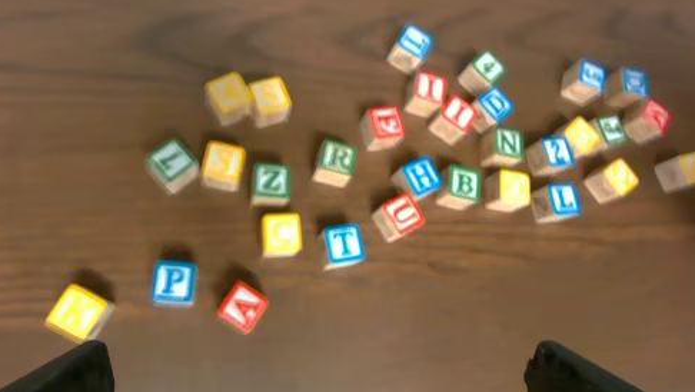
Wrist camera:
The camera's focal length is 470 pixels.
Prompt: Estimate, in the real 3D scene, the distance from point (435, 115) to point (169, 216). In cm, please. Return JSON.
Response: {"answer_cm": 27.4}

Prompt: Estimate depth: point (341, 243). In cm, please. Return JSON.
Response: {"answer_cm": 38.8}

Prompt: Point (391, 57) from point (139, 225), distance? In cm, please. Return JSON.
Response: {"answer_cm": 29.5}

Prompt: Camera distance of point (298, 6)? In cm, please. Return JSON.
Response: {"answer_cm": 48.4}

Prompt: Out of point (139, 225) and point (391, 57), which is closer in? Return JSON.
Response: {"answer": "point (139, 225)"}

